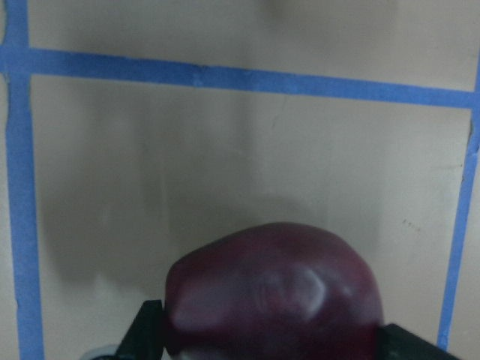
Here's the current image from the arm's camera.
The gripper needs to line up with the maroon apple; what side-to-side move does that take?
Right 0.1 in.
